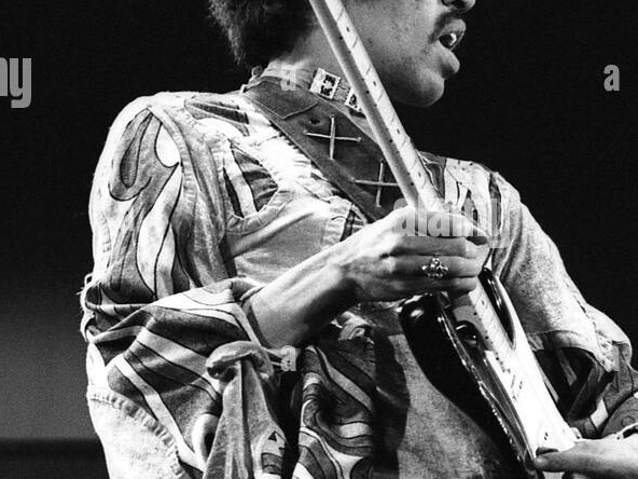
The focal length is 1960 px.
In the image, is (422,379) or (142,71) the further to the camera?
(142,71)

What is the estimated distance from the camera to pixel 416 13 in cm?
275

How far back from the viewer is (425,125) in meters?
2.91

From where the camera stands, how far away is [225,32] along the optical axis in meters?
2.88

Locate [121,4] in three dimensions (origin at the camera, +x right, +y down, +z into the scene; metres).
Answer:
(-0.30, -0.36, 3.06)

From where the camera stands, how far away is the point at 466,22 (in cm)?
300

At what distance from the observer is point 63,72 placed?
304 centimetres

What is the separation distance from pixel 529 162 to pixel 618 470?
610 mm

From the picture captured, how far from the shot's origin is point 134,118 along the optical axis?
8.79 ft

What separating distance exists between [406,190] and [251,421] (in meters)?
0.36

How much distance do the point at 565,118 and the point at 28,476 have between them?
98 centimetres

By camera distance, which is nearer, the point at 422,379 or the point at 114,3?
the point at 422,379

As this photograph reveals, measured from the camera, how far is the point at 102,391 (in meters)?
2.56

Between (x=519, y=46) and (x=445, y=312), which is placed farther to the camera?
(x=519, y=46)

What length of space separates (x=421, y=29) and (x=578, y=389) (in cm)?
55

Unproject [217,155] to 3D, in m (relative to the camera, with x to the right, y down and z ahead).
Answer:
(-0.13, -0.11, 2.61)

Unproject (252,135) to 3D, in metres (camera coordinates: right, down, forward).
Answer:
(-0.09, -0.14, 2.64)

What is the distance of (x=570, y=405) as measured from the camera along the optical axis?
2646mm

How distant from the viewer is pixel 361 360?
8.46ft

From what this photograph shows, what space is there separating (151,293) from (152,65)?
1.91ft

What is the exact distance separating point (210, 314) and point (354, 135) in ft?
1.09
